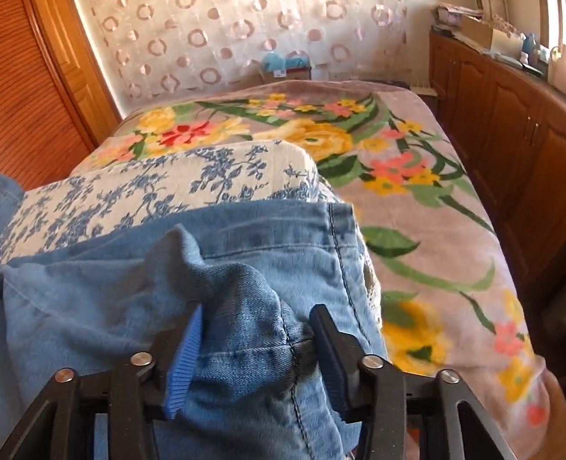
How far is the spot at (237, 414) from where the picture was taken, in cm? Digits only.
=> 9.4
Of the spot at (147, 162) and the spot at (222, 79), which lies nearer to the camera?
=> spot at (147, 162)
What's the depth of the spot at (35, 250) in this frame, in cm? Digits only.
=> 22.9
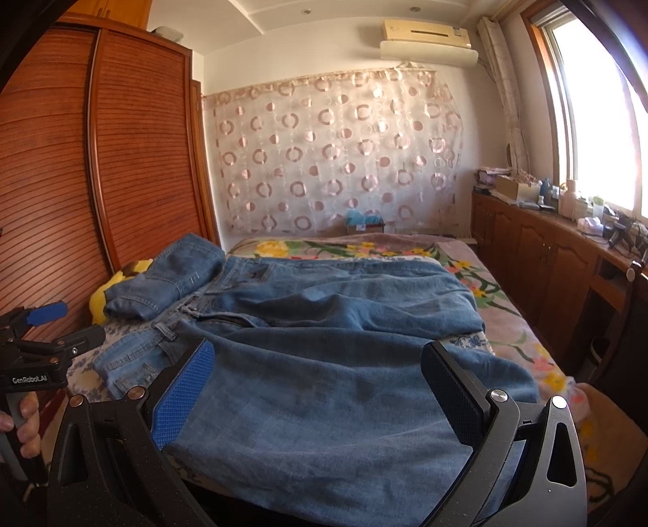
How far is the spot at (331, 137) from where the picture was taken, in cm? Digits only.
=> 192.3
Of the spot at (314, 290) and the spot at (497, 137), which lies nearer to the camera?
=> spot at (314, 290)
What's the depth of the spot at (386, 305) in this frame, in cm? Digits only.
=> 34.2
